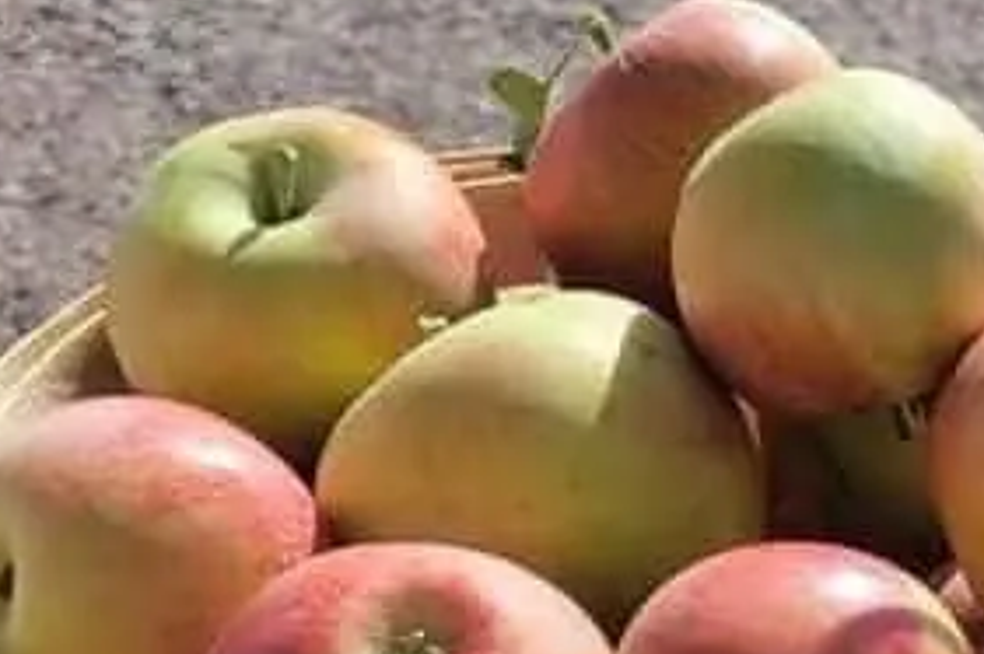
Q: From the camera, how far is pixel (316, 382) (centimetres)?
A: 102.2 centimeters.
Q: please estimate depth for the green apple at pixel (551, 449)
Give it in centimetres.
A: 97.5 centimeters.
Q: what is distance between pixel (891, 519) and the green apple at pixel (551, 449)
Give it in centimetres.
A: 9.3 centimeters.
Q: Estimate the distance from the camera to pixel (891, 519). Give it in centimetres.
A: 104.3 centimeters.
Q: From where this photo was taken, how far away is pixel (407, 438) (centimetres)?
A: 98.1 centimeters.
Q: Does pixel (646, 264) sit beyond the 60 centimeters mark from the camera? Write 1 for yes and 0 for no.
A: 1
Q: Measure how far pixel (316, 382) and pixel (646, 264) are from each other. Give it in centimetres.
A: 7.9 centimeters.
